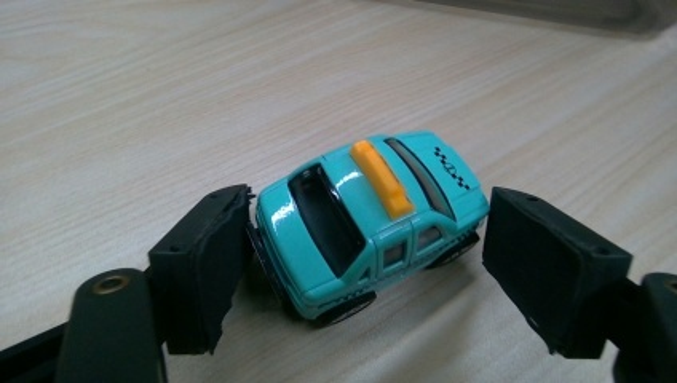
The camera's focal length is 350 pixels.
> How far does the camera sit from the orange roof bar near (382, 179), in inches?
3.0
> So which is further, the surface at (451, 284) or the surface at (66, 72)?
surface at (66, 72)
> The surface at (109, 146) — depth, in inches?
4.8
> How distant is the orange roof bar near (382, 179) from the surface at (467, 304), in inches?
2.1
> Calculate the distance from the surface at (109, 146) to the surface at (66, 72). [inches]
1.7
